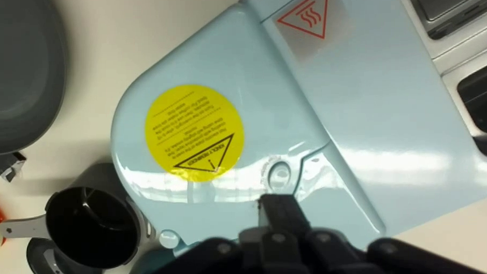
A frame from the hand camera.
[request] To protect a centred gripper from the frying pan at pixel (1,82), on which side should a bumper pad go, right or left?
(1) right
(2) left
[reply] 2
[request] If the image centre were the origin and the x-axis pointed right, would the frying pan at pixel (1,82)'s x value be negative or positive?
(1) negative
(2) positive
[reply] 1
